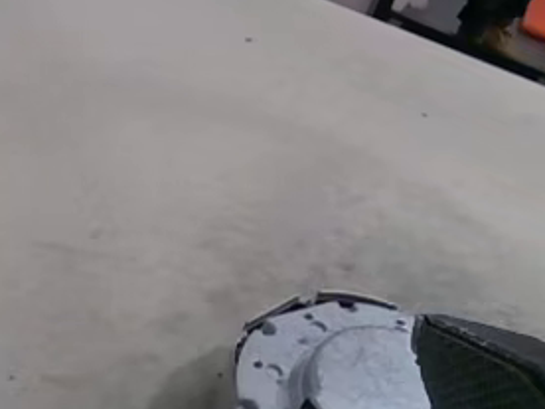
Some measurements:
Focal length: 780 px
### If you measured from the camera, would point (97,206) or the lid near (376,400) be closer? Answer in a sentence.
Comparing how far point (97,206) and the lid near (376,400) are from the camera, the nearer is the lid near (376,400).

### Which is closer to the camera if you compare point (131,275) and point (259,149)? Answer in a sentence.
Of point (131,275) and point (259,149), the one in front from the camera's view is point (131,275).

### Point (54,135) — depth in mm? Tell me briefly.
The image puts point (54,135) at a depth of 336 mm.

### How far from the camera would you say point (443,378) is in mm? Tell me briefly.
From the lens, point (443,378) is about 103 mm away.

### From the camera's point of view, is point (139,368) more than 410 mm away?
no

